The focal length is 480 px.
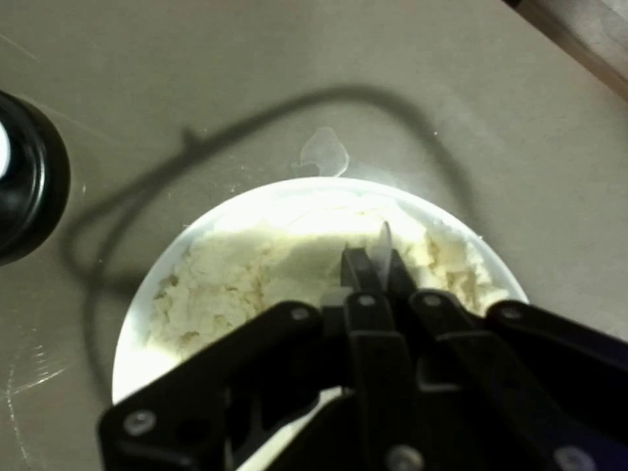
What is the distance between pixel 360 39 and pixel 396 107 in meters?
0.041

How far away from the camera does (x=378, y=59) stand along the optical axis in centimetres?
25.2

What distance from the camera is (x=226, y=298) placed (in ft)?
0.611

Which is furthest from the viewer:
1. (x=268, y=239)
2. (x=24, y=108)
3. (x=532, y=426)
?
(x=24, y=108)

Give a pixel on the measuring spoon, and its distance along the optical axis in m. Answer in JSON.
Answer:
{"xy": [385, 251], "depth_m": 0.162}

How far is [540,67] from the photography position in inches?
9.82

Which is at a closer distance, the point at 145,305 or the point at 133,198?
the point at 145,305

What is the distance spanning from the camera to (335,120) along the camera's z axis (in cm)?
25.2

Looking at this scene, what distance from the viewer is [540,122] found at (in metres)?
0.249

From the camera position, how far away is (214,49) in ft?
0.835

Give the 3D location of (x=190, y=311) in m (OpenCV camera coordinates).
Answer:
(-0.049, 0.030, 0.187)

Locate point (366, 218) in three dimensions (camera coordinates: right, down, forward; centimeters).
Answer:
(2.0, -0.6, 18.4)

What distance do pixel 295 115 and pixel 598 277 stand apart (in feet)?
0.567

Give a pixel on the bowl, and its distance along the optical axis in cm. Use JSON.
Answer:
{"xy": [134, 366], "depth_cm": 18.5}

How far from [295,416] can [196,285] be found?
84 mm

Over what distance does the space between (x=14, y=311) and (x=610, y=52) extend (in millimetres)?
1337

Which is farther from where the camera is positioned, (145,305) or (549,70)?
(549,70)

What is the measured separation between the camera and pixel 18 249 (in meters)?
0.245

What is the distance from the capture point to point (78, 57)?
256 mm
